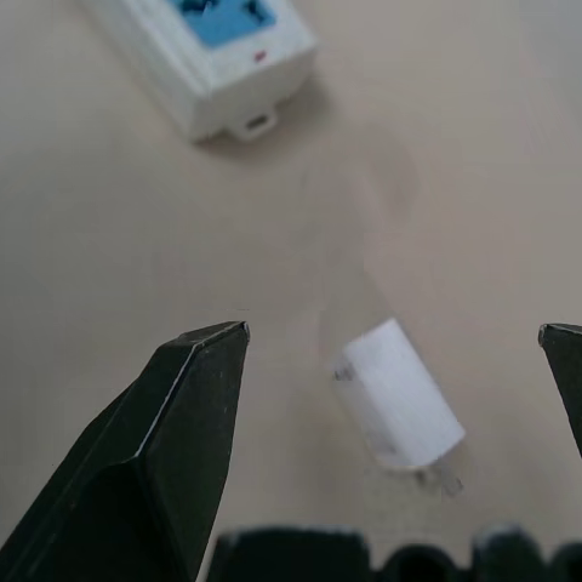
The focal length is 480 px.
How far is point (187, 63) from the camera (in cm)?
16.3
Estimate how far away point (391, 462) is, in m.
0.159
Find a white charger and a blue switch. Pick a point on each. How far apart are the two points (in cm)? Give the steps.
White charger: at (220, 61), depth ≈ 16.7 cm
Blue switch: at (220, 23), depth ≈ 17.0 cm
Gap in the image plane ≈ 1.5 cm
Depth gap = 17.0 − 16.7 = 0.3 cm
Straight-line distance = √(gap in the image plane² + depth gap²) = √(1.5² + 0.3²) = 1.5 cm
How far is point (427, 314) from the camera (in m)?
0.203
